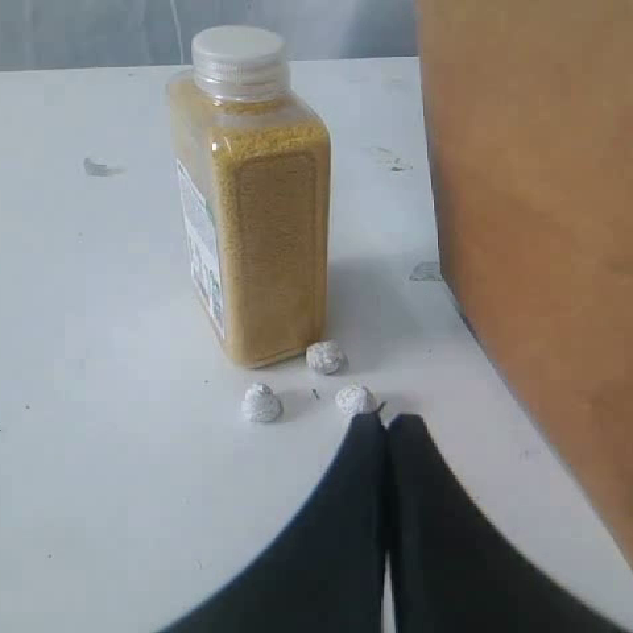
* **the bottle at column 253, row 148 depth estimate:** 0.265 meters
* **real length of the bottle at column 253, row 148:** 0.159 meters
